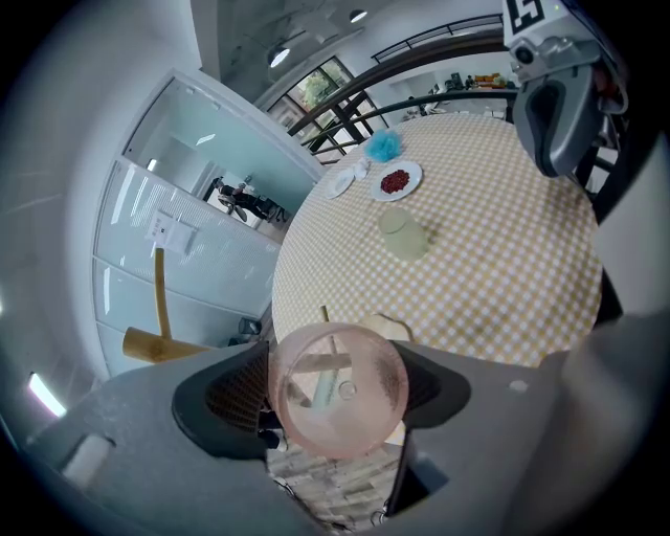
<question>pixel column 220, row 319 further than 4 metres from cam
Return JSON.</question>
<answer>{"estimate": false}</answer>
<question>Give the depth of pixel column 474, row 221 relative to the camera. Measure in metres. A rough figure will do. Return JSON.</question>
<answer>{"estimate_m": 0.23}</answer>
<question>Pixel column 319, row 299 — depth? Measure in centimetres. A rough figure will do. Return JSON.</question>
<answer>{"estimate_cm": 44}</answer>
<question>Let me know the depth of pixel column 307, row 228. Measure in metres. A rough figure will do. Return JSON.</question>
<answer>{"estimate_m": 0.64}</answer>
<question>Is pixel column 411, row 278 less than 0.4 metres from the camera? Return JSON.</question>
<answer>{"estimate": true}</answer>
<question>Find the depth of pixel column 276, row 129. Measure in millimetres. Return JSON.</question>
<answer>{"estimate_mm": 1272}</answer>
